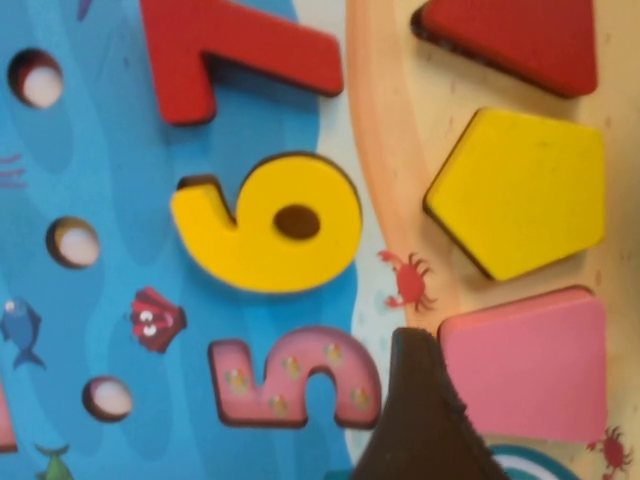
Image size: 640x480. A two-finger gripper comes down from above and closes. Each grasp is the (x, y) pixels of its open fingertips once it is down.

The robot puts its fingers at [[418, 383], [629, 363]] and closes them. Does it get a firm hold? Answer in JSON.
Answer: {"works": true}

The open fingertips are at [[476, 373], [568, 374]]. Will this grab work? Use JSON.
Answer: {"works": false, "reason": "too_narrow"}

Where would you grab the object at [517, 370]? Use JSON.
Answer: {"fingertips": [[422, 383], [635, 343]]}

